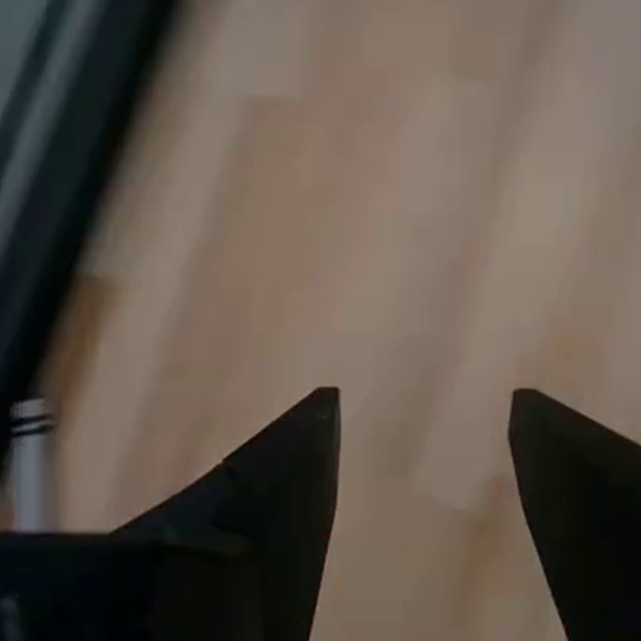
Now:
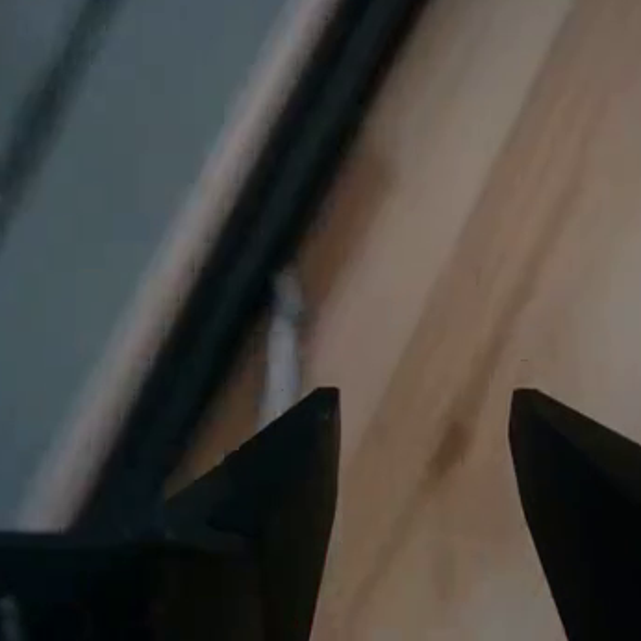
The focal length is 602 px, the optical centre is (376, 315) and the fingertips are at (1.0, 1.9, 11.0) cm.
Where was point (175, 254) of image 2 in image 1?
out of view
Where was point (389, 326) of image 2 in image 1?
[113, 436]
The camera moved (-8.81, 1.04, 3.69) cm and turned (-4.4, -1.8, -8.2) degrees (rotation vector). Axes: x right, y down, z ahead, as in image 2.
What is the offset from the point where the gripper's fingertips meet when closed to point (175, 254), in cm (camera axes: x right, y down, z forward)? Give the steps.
In image 1: out of view, so can't triangulate
Estimated depth: about 17.0 cm
Right of the camera = (x - centre x) * depth / focal length = (175 - 376) * 17.0 / 602 = -5.7 cm
Down from the camera = (y - centre y) * depth / focal length = (254 - 315) * 17.0 / 602 = -1.7 cm
Offset = (right, down, depth) - fingertips = (-5.7, -1.7, 17.0) - (1.0, 1.9, 11.0) = (-6.7, -3.6, 6.0) cm
Would the fingertips close on that exact spot? no
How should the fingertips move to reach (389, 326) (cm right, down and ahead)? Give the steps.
In image 1: (113, 436)
Lens distortion: small
Without the rotation = (113, 436) rotated by (4.4, 1.8, 8.2) degrees = (127, 351)
Parallax in x = 127 - 389 = -262 px
Pixels from centre = 127 - 376 = -249 px
Depth = (focal length * move right - pixels from centre * move ahead) / parallax = (602 * (-8.81) - (-249) * 3.69) / (-262) = (-5303.62 - (-918.81)) / (-262) = -4384.81 / (-262) = 16.7 cm
Right of the camera = (x - centre x) * depth / focal length = (389 - 376) * 16.7 / 602 = 0.4 cm
Down from the camera = (y - centre y) * depth / focal length = (326 - 315) * 16.7 / 602 = 0.3 cm
Offset = (right, down, depth) - fingertips = (0.4, 0.3, 16.7) - (1.0, 1.9, 11.0) = (-0.6, -1.6, 5.7) cm
Would the fingertips close on that exact spot? no
